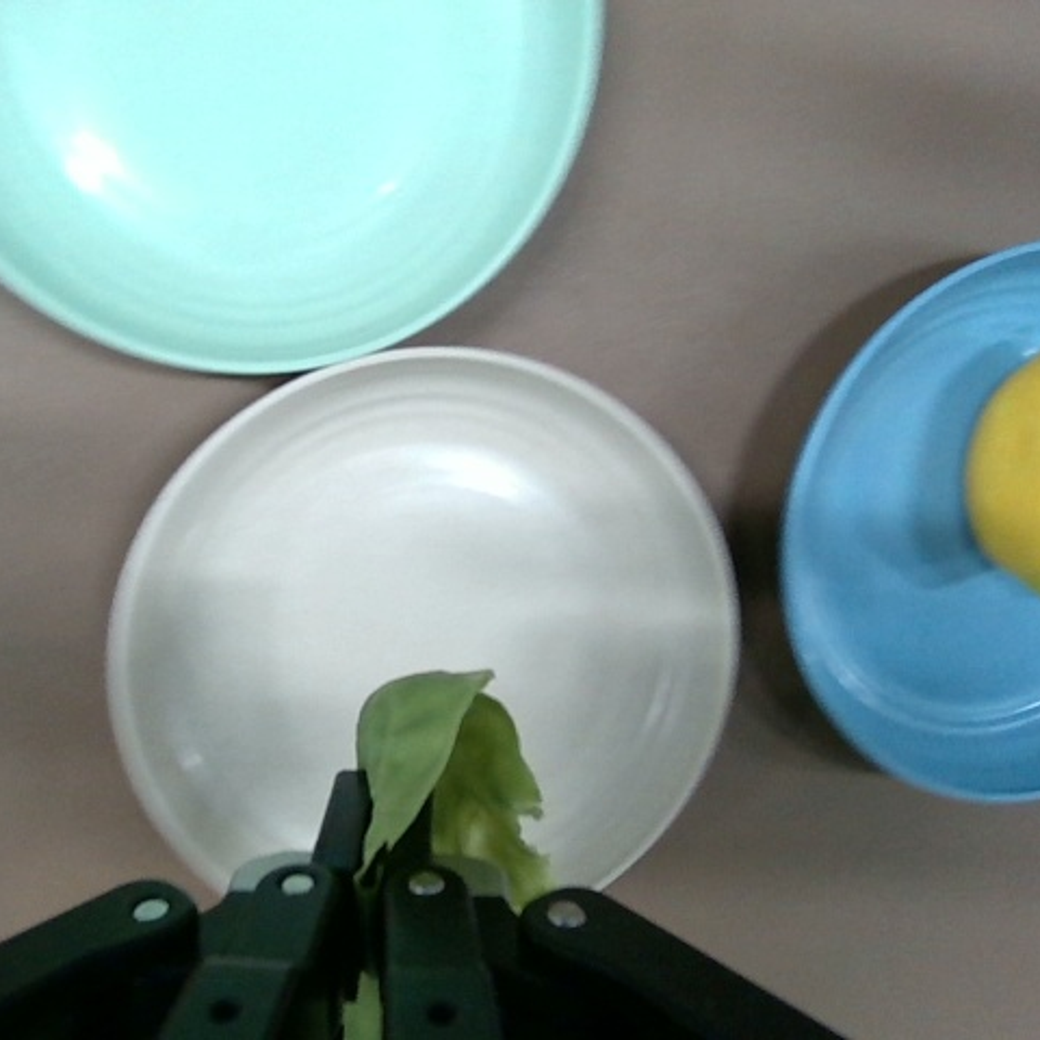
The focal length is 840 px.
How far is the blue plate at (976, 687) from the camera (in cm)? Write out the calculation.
Physical size ≈ 17.2 cm
Opposite edges: (952, 276), (952, 794)
Apparent size = 794 - 276 = 518 px
Distance from the camera = focal length * physical size / apparent size = 840 * 17.2 / 518 = 27.9 cm
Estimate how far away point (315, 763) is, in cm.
27.7
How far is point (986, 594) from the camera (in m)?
0.301
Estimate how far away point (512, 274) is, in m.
0.268
